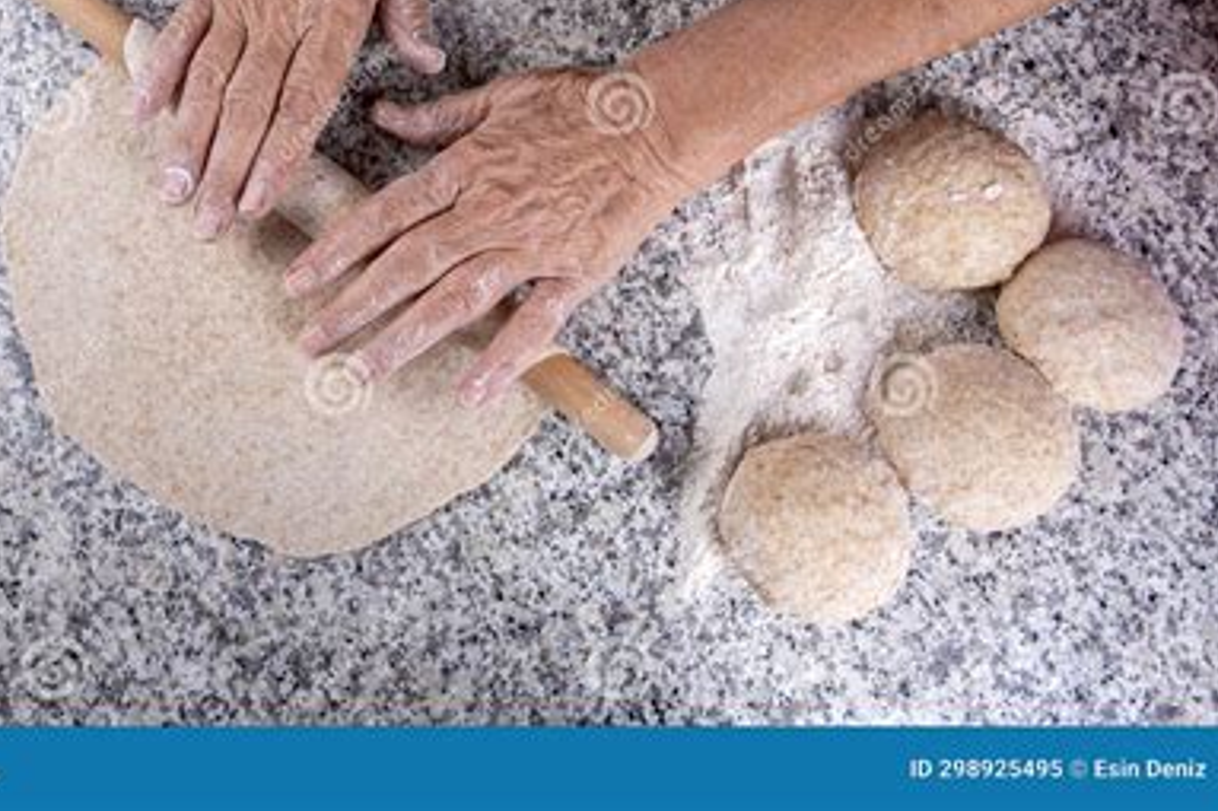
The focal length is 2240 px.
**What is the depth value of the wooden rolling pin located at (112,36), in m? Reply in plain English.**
The wooden rolling pin located at (112,36) lies at roughly 0.944 metres from the camera.

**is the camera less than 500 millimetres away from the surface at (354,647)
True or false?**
False

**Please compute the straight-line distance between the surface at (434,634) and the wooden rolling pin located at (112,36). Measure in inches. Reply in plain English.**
Between the surface at (434,634) and the wooden rolling pin located at (112,36), the distance is 11.3 inches.

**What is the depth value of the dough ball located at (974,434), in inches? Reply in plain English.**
The camera sees the dough ball located at (974,434) at a depth of 35.6 inches.

